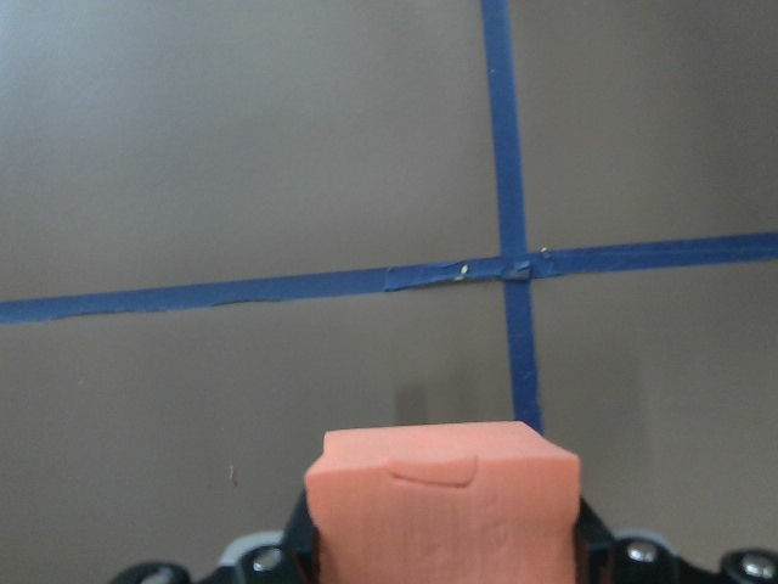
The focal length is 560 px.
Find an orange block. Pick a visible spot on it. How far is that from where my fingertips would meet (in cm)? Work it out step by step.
Where the fingertips would meet: pixel (433, 497), depth ≈ 16.0 cm
Orange block: pixel (446, 504), depth ≈ 12.4 cm
Ahead = object depth − fingertip depth = 12.4 − 16.0 = -3.6 cm
Right of the fingertips ≈ 0.0 cm
Down from the fingertips ≈ -1.2 cm
Distance = √(ahead² + right² + down²) = √((-3.6)² + 0.0² + (-1.2)²) = 3.8 cm
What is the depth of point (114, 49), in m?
0.249
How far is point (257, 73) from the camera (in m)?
0.236
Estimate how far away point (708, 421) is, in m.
0.198
